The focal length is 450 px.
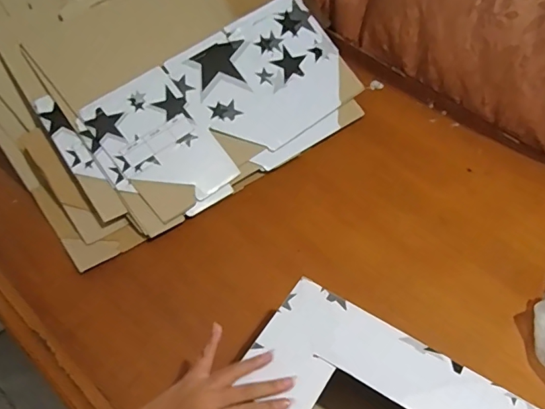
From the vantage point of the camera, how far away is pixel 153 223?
648mm

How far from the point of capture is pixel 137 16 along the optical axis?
766 millimetres

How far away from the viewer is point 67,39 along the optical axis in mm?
721

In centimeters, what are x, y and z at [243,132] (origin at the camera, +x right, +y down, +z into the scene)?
(-4.4, -10.9, 72.4)

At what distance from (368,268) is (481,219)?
0.196 m

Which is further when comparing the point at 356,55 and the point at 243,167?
the point at 356,55

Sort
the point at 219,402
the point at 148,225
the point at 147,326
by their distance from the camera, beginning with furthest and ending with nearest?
the point at 148,225, the point at 147,326, the point at 219,402

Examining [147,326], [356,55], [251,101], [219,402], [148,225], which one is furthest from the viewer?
[356,55]

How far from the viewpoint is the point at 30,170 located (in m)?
0.702

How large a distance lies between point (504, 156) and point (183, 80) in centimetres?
53.5

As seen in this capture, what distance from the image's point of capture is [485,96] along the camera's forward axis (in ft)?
2.501

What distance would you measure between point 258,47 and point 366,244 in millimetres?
361

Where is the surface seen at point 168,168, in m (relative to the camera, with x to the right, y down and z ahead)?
(-0.150, -0.049, 0.675)

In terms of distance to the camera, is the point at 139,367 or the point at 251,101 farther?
the point at 251,101

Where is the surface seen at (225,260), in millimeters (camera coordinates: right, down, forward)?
(-66, 82, 643)

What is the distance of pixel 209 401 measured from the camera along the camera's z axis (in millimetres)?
402

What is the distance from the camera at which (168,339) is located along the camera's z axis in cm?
57.5

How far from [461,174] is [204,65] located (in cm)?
43.8

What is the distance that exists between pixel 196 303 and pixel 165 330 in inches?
2.06

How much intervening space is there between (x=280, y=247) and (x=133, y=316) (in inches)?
8.68

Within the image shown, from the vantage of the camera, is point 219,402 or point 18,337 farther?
point 18,337

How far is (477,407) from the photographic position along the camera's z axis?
410 mm

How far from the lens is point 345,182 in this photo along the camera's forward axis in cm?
71.0
